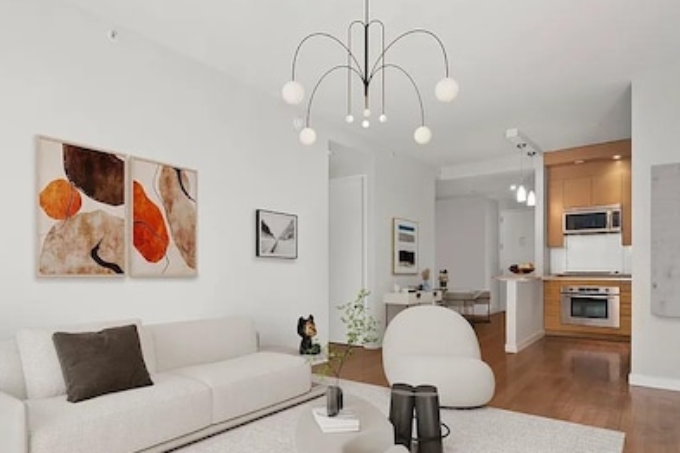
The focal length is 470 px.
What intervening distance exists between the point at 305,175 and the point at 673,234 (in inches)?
142

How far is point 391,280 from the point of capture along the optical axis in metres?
6.94

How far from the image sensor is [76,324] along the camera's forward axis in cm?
311

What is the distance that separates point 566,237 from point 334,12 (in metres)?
5.84

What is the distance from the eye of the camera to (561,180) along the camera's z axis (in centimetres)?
762

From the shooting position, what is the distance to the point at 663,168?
178 inches

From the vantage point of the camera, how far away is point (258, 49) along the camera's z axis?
13.2ft

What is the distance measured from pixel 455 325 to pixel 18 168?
3391 millimetres

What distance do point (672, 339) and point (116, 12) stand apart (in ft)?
17.7

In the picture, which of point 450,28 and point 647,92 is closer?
point 450,28

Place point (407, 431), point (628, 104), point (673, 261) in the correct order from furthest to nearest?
point (628, 104)
point (673, 261)
point (407, 431)

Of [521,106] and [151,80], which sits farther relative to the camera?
[521,106]

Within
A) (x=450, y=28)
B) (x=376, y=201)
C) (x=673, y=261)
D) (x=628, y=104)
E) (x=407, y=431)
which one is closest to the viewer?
(x=407, y=431)

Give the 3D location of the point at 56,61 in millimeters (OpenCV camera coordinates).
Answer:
(-1953, -1122, 3196)

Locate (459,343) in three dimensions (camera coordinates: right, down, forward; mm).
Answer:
(961, 962, 3790)

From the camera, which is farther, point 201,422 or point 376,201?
point 376,201

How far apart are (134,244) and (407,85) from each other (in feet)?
9.89

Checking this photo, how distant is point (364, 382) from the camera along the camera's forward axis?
437 centimetres

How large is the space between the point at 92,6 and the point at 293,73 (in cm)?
172

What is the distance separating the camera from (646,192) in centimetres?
459

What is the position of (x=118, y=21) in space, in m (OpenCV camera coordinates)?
(-1.67, -1.52, 3.55)

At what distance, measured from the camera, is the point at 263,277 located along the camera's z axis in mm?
4731

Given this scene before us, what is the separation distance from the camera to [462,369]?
351 cm
